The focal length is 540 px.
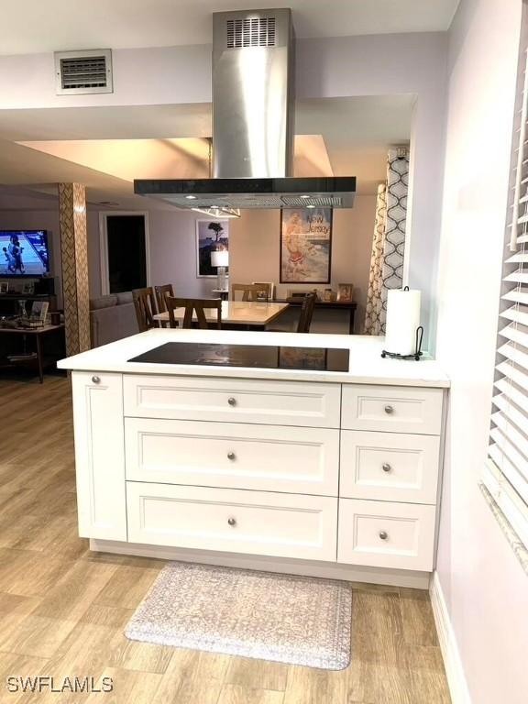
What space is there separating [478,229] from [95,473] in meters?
1.74

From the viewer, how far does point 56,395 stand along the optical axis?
4902 millimetres

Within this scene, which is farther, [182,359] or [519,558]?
[182,359]

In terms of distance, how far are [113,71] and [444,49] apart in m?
1.53

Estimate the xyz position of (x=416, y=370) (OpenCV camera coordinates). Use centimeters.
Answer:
(58, 7, 207)

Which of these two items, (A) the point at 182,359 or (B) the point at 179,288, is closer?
(A) the point at 182,359

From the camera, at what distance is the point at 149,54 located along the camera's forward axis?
8.46 ft

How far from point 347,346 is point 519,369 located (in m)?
1.49

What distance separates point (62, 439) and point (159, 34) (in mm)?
2596

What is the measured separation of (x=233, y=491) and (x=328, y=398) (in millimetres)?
544

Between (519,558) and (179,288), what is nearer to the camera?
(519,558)

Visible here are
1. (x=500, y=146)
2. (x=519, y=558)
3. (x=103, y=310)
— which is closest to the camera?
(x=519, y=558)

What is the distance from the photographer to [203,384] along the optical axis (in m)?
2.14

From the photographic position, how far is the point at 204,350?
2.51 m

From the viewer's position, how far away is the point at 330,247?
6883 mm

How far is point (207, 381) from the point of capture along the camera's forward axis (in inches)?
84.2

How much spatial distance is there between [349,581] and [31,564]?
4.36ft

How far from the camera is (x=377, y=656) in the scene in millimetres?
1793

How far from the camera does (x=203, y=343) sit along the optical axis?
2.74 metres

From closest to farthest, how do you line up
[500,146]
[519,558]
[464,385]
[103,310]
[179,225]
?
1. [519,558]
2. [500,146]
3. [464,385]
4. [103,310]
5. [179,225]

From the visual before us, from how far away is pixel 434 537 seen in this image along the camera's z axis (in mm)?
2051

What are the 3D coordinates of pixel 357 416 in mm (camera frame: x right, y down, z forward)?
(351, 244, 2047)

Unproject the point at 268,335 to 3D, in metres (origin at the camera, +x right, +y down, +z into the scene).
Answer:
(0.02, -0.09, 3.02)
